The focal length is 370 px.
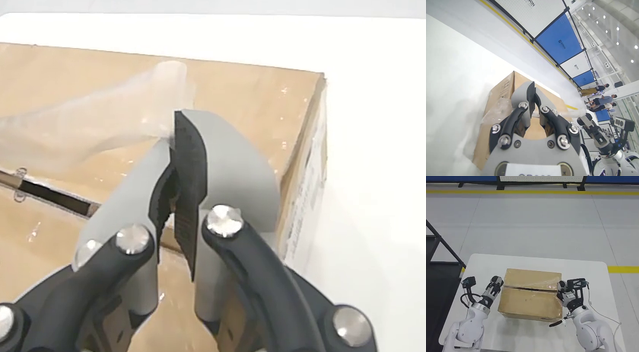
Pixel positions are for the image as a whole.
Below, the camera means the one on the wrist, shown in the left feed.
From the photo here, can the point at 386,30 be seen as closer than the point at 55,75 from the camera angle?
No

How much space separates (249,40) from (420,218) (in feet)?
0.86

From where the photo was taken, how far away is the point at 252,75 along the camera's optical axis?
0.22m

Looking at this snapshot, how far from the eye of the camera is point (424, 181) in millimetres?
336

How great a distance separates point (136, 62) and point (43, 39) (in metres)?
0.40

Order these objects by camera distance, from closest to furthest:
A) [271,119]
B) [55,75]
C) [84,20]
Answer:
[271,119]
[55,75]
[84,20]

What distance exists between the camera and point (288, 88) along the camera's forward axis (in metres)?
0.21

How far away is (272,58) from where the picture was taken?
1.391 feet

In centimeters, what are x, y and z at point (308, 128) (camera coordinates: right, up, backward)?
(5.3, 2.4, -21.0)

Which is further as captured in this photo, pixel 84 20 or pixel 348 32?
pixel 84 20

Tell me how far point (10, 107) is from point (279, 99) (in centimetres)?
21.2

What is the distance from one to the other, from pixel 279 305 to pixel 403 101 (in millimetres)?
352

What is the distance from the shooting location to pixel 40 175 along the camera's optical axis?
0.724ft

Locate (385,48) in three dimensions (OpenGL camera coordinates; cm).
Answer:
(18.5, 13.2, -38.9)

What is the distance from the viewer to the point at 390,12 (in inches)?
41.11

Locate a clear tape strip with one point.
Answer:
[35,121]

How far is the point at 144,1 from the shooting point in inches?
52.14

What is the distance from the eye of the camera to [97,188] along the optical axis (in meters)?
0.19
